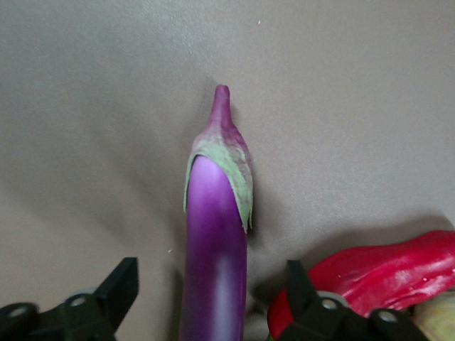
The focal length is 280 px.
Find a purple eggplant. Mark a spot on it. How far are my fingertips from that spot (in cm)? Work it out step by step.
Where the fingertips would meet: at (212, 277), depth ≈ 16.4 cm
Purple eggplant: at (218, 188), depth ≈ 14.1 cm
Ahead = object depth − fingertip depth = 14.1 − 16.4 = -2.3 cm
Right of the fingertips ≈ 0.5 cm
Down from the fingertips ≈ -5.5 cm
Total distance = √(ahead² + right² + down²) = √((-2.3)² + 0.5² + (-5.5)²) = 6.0 cm
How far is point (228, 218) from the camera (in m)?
0.14
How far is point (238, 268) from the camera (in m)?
0.15
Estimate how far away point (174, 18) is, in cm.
16.1
